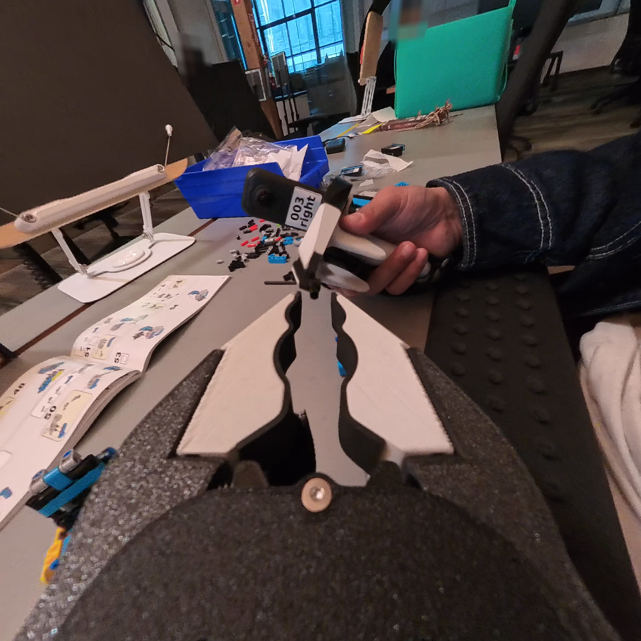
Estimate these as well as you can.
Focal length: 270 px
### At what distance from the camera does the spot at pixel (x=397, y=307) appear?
Roughly 29.2 centimeters

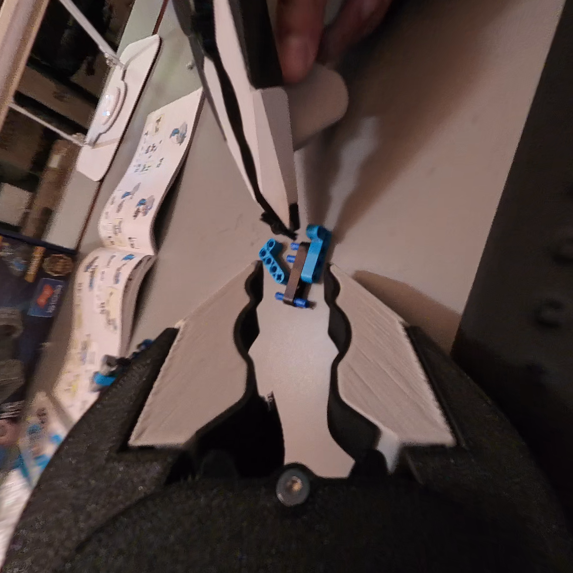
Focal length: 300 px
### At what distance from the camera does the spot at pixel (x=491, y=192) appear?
Roughly 12.7 centimeters

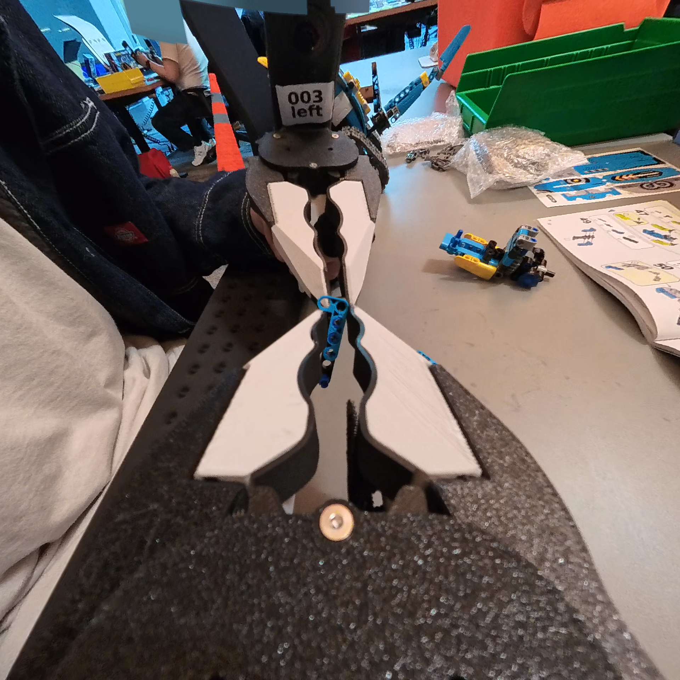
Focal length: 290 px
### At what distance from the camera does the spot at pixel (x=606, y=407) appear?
Roughly 18.5 centimeters

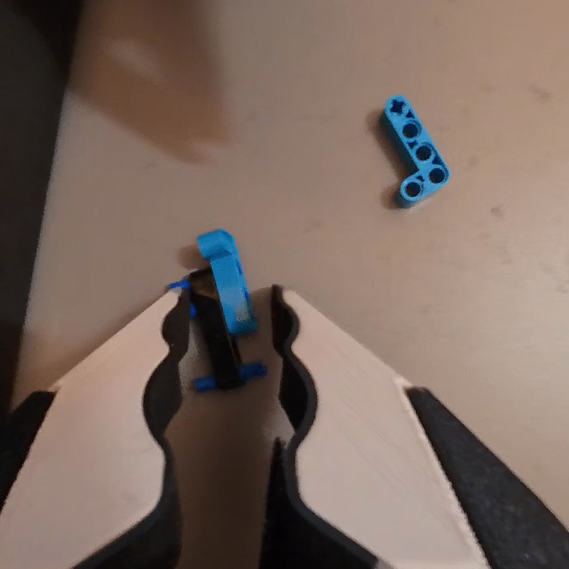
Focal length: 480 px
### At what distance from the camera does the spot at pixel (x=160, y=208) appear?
Roughly 16.1 centimeters

